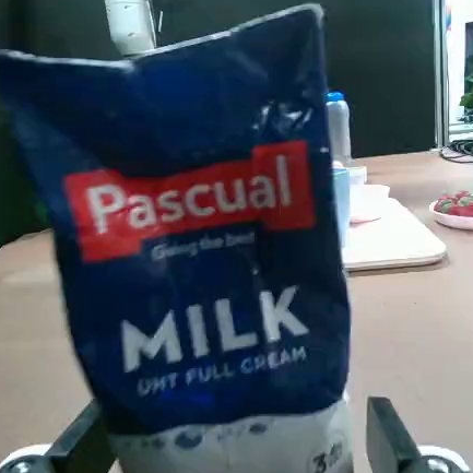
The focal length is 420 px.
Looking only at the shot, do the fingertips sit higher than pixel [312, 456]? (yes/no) Yes
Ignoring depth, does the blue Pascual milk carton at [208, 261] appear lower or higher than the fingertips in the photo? Higher
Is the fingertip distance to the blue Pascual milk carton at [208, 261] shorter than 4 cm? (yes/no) No
